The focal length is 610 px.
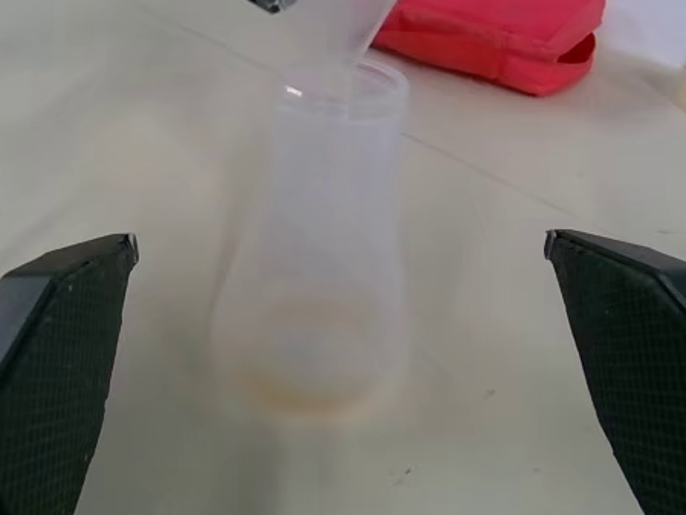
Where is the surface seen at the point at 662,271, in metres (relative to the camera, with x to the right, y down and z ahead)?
(0.039, 0.002, 0.076)

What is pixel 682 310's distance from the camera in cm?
7.0

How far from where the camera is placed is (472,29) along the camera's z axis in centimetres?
53.9

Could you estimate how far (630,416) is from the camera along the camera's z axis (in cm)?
8.0

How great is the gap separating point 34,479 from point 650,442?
7.1cm

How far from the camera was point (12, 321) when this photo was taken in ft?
0.212

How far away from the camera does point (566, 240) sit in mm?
99

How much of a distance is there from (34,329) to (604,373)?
0.241 ft

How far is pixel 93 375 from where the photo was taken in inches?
3.13

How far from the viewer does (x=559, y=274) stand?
101 millimetres

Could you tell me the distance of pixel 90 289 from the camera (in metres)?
0.079

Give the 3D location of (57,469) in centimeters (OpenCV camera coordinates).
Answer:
(-3.2, 2.4, 6.9)

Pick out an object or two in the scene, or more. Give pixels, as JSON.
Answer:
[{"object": "bottle", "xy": [317, 249]}]
